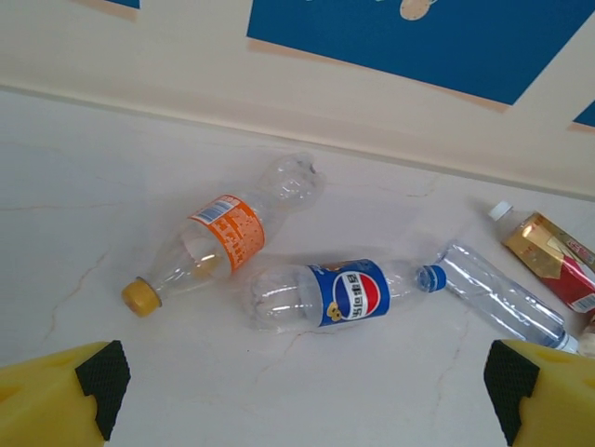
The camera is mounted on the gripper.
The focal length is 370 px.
Q1. In a Ken Burns effect going from the Pepsi-labelled bottle at (x=339, y=293) to the orange-labelled bottle at (x=223, y=237), does the view drift right or left?
[A] left
[B] right
A1. [A] left

Q2. Sliding the orange-labelled bottle at (x=223, y=237) toward the Pepsi-labelled bottle at (x=339, y=293)? Push it right or left, as the camera sees it?
[A] right
[B] left
A2. [A] right

